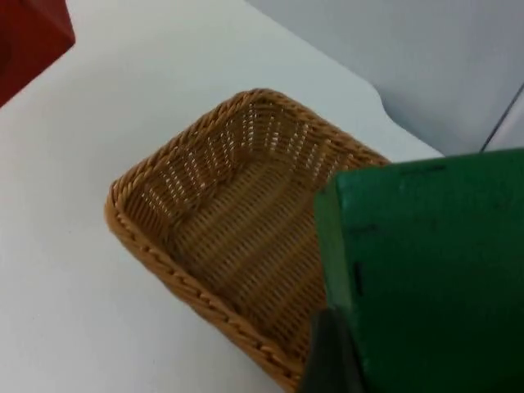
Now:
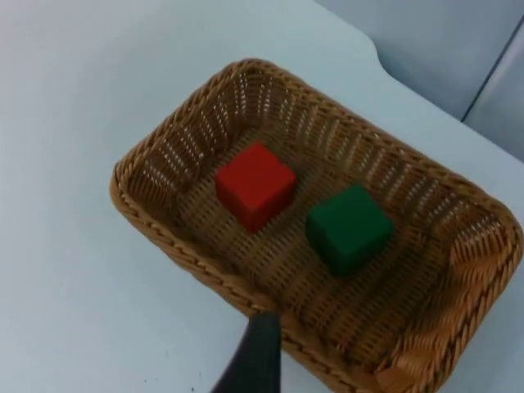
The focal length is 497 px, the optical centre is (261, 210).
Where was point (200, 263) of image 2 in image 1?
[203, 295]
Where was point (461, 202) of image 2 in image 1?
hidden
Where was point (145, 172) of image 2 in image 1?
[143, 195]
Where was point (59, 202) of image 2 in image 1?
[39, 228]
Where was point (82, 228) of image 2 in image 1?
[63, 256]
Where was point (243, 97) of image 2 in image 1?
[251, 128]
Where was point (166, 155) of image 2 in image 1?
[167, 180]
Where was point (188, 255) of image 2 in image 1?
[190, 285]
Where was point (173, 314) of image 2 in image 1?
[163, 359]
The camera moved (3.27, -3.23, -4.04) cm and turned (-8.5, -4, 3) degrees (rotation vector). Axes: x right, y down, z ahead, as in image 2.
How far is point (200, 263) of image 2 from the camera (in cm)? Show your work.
Same point in image 1: (203, 295)
Lens distortion: small
Corrected for the turn = (203, 295) rotated by (8.5, 4, -3) degrees = (241, 222)
Shift in x = 241 - 200 = 41 px
Pixels from centre = 241 - 261 = -20 px
Depth = (focal length * move right - pixels from centre * move ahead) / shift = (497 * 3.27 - (-20) * (-4.04)) / 41 = (1625.19 - 80.8) / 41 = 1544.39 / 41 = 37.7 cm
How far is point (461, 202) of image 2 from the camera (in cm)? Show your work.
Same point in image 1: hidden, so can't triangulate
Depth by eye ~ 40.5 cm
